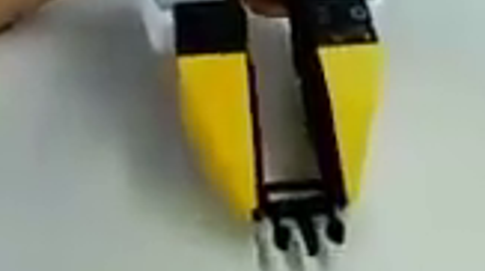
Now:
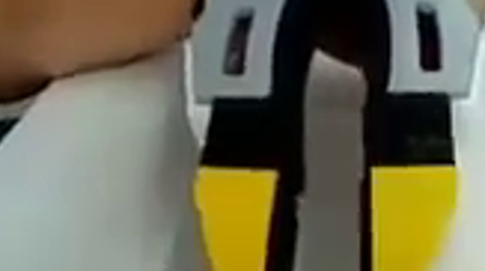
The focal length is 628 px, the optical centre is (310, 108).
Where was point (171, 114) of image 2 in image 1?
[62, 77]
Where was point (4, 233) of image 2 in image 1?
out of view
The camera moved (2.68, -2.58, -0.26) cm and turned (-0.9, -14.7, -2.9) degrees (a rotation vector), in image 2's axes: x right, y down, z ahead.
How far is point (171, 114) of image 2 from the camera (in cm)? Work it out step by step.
Same point in image 1: (62, 77)
Lens distortion: too large to triangulate
Depth by eye ≈ 29.9 cm
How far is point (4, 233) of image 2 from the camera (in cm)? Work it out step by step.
Same point in image 1: out of view, so can't triangulate
Depth by eye ≈ 22.3 cm
